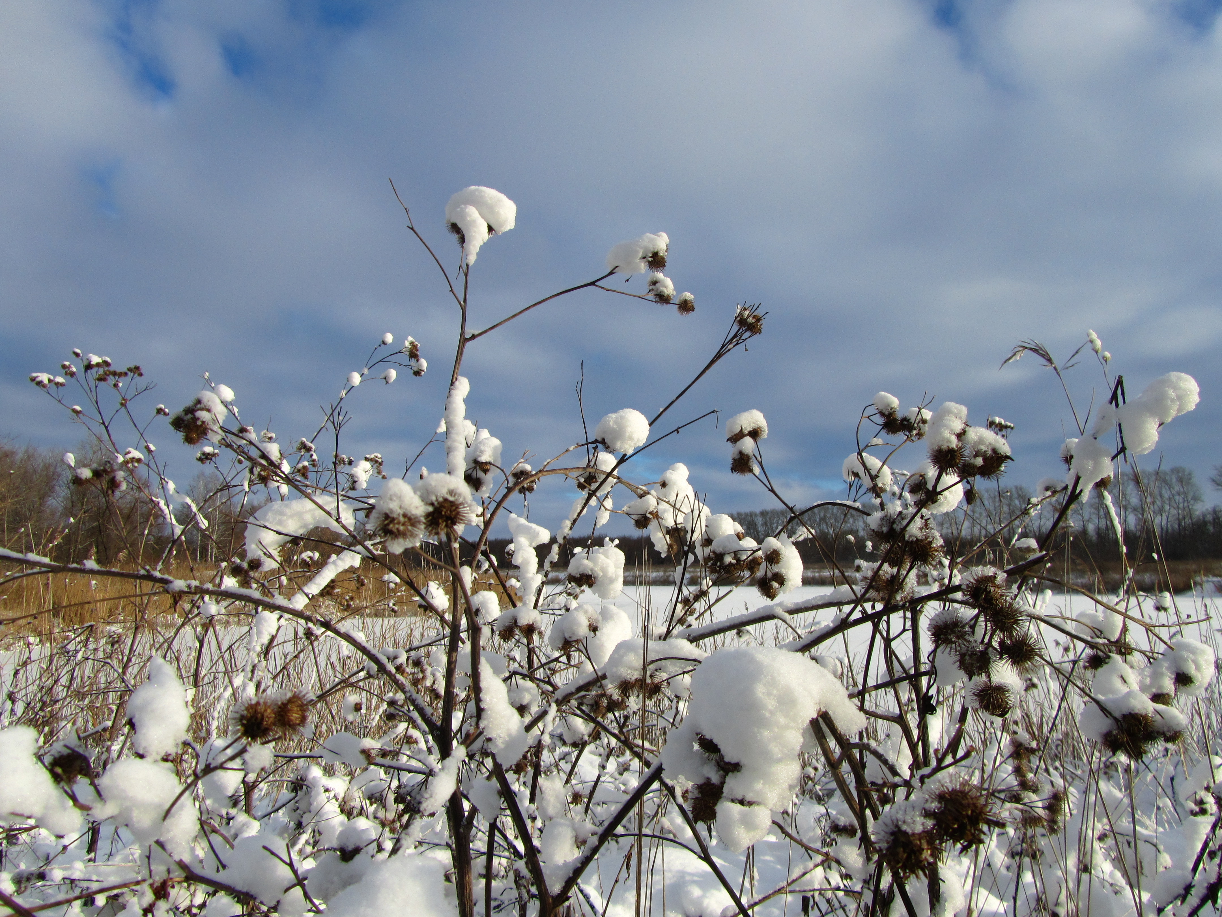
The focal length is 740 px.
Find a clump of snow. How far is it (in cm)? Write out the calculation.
Location: (753, 732)
Opposite edges: (719, 835), (795, 654)
Apparent span = sqrt((795 - 719)^2 + (835 - 654)^2) = 196 px
True span: about 10.5 cm
Depth = focal length * true span / apparent span = 740 * 10.5 / 196 = 39.6 cm
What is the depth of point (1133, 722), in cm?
51.6
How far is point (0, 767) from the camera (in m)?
0.376
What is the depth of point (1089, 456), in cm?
52.1
